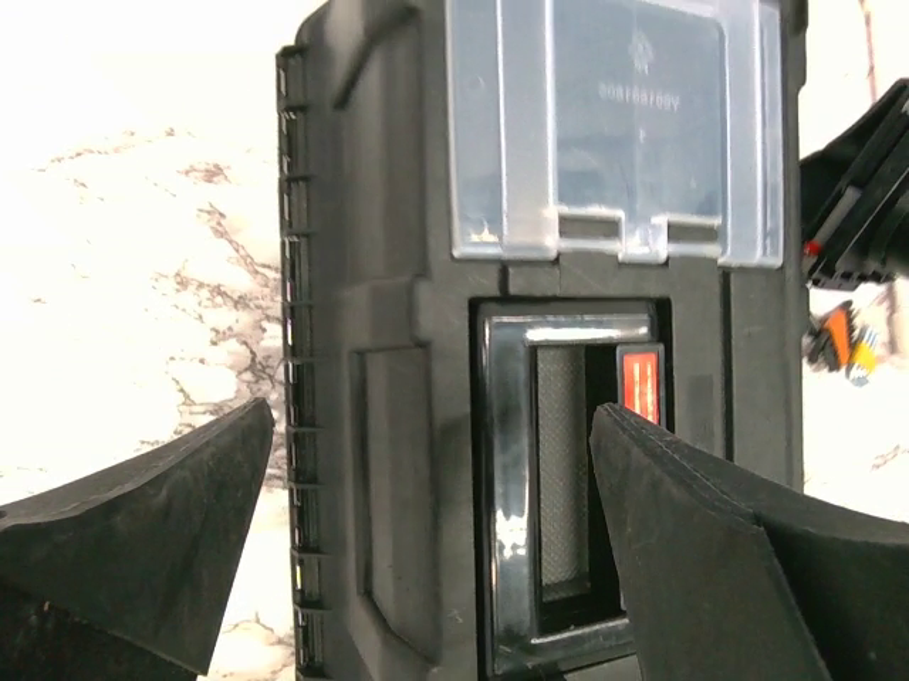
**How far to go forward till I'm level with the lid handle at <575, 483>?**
0.9 centimetres

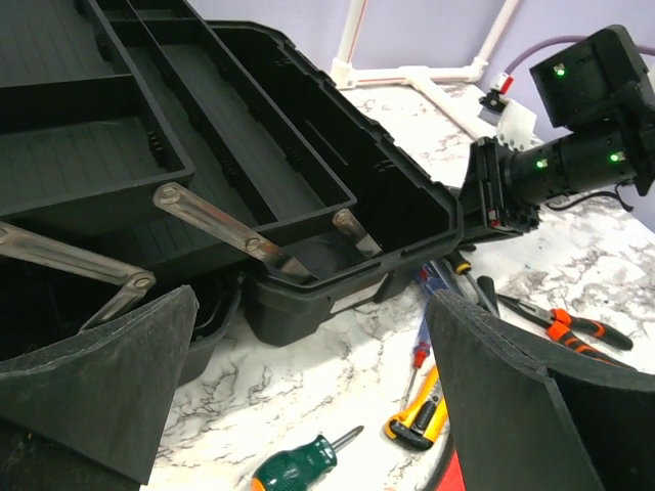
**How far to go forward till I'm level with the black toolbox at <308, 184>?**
15.5 centimetres

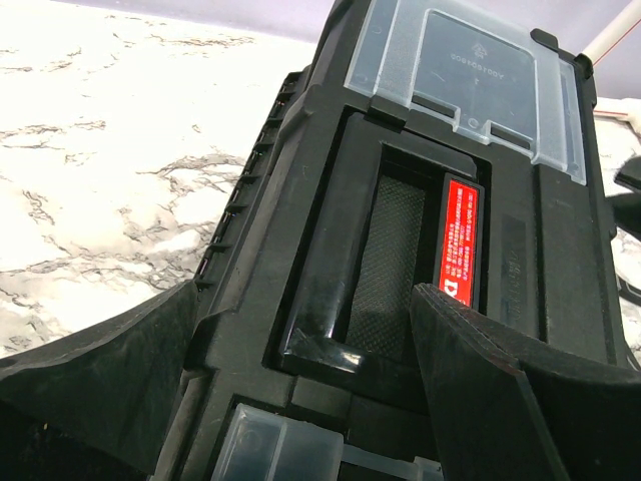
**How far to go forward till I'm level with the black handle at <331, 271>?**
0.9 centimetres

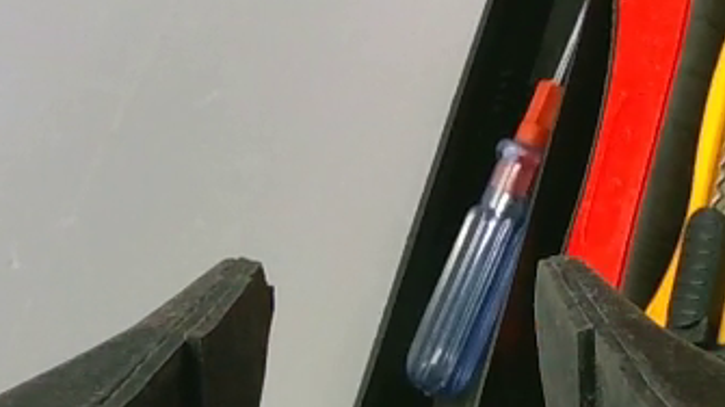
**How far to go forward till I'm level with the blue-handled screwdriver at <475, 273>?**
6.3 centimetres

